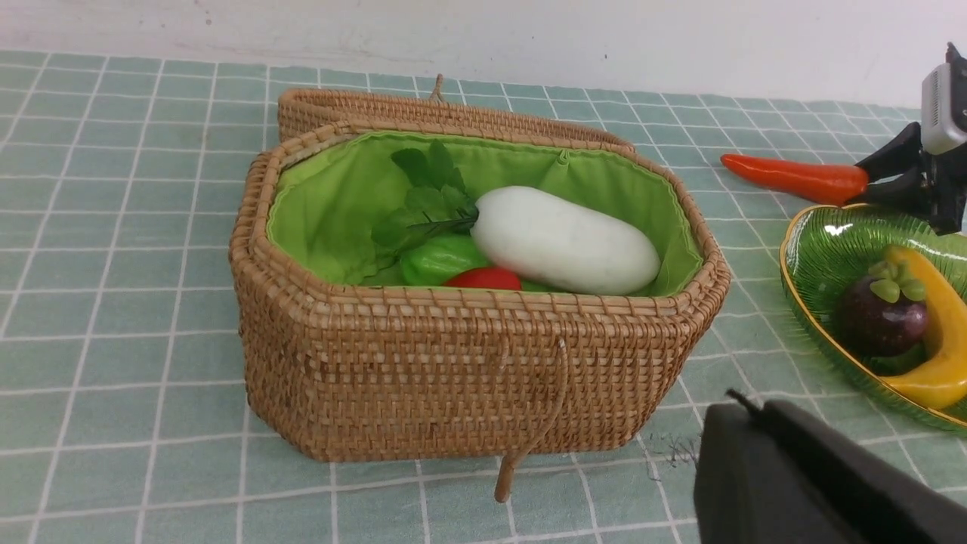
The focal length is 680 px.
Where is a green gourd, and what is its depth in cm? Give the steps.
Position in the image: (438, 258)
Opposite edges: (402, 275), (476, 247)
Span in the image = sqrt((476 - 402)^2 + (275 - 247)^2) = 79 px
True span ≈ 4.9 cm
Distance from the camera = focal length * true span / span in the image = 680 * 4.9 / 79 = 42.2 cm
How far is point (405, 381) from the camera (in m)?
0.347
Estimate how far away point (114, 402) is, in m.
0.400
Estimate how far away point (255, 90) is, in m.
0.667
